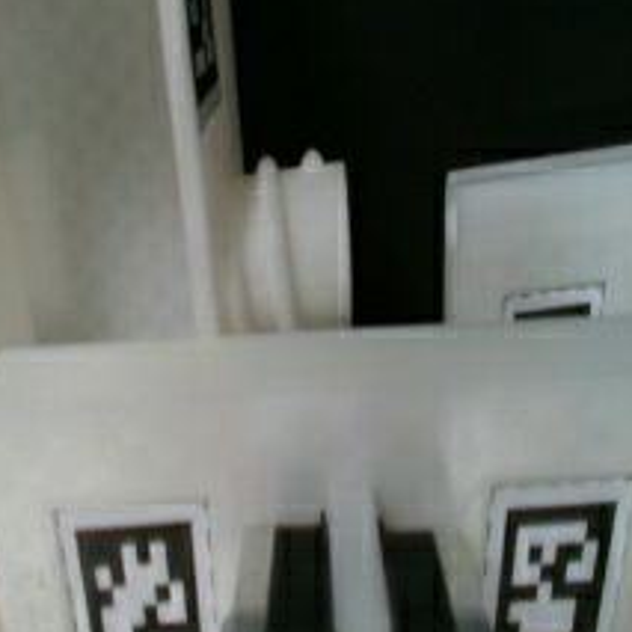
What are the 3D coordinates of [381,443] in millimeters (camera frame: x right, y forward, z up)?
(10, 73, -11)

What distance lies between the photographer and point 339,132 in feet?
0.40

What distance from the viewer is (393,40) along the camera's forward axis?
0.387ft

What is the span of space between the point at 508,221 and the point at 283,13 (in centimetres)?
6.4

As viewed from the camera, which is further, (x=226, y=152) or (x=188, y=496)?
(x=226, y=152)

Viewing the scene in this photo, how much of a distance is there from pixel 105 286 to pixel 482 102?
106 millimetres

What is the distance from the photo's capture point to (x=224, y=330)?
0.09m

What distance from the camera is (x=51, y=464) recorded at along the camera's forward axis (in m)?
0.07

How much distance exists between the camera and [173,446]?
0.07 m

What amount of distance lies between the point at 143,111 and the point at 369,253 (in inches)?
2.48

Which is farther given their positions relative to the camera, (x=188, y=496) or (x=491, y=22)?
(x=491, y=22)

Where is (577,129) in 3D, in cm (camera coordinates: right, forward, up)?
(6.9, 12.3, 2.8)

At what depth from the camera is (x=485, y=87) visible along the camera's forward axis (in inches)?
4.76

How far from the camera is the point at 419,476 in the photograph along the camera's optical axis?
0.07 metres

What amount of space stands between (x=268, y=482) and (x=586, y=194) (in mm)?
93

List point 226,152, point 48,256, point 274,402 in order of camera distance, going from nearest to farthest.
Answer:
point 274,402, point 226,152, point 48,256

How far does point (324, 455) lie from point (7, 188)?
10.2cm

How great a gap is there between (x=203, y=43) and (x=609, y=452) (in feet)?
0.26

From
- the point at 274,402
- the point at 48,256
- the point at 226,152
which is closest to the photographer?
the point at 274,402

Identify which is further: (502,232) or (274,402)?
(502,232)

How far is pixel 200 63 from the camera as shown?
85mm

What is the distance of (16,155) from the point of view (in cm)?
12.2

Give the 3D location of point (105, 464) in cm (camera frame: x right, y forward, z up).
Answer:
(-3.2, 7.2, -1.3)
